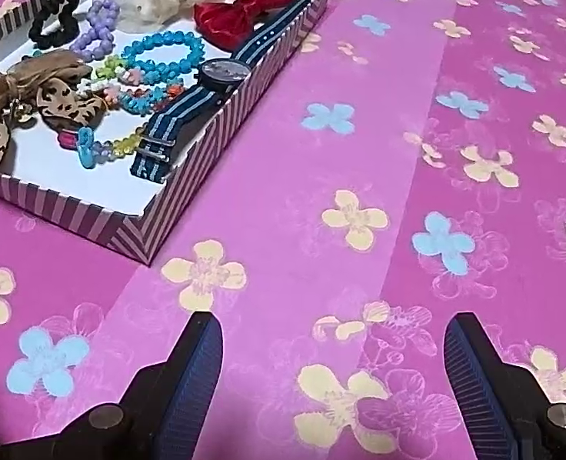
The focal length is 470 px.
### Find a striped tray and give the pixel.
161,227

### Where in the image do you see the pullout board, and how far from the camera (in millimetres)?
Not in frame

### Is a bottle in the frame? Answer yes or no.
No

